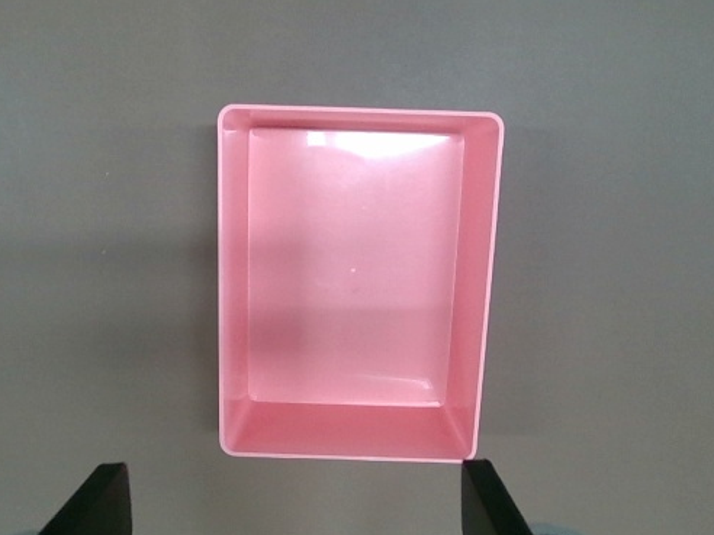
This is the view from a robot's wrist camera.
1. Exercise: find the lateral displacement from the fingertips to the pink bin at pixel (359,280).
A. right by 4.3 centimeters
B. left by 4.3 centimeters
A
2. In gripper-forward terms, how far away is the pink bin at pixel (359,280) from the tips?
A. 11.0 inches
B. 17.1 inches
B
